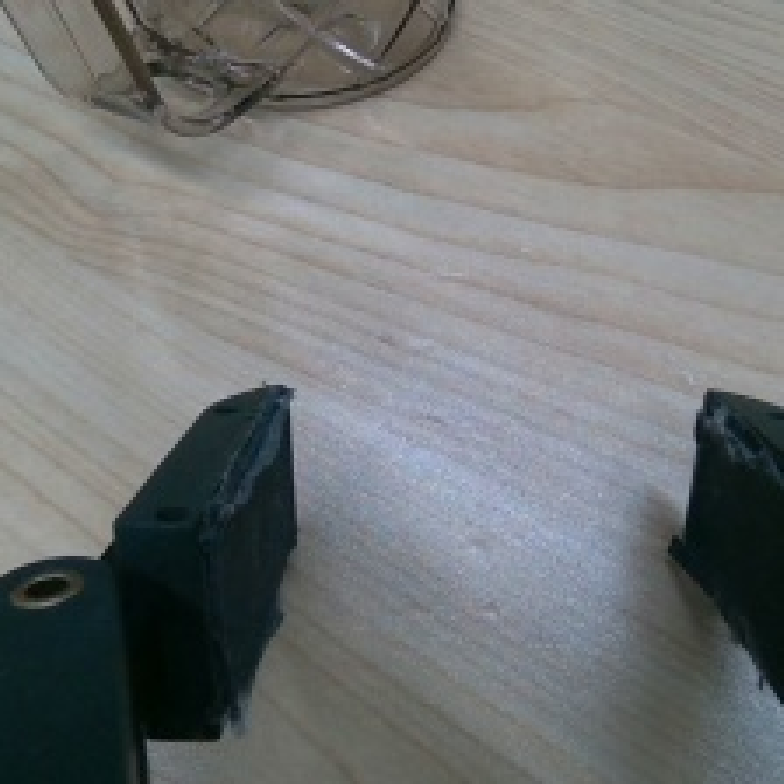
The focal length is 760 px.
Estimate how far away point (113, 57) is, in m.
0.11
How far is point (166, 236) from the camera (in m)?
0.14
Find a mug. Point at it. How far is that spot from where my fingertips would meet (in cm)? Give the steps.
Where the fingertips would meet: pixel (492, 464), depth ≈ 11.2 cm
Mug: pixel (173, 61), depth ≈ 14.4 cm
Forward = object depth − fingertip depth = 14.4 − 11.2 = 3.2 cm
Right of the fingertips ≈ -5.8 cm
Down from the fingertips ≈ -7.5 cm
Distance = √(forward² + right² + down²) = √(3.2² + (-5.8)² + (-7.5)²) = 10.0 cm
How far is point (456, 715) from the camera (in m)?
0.10
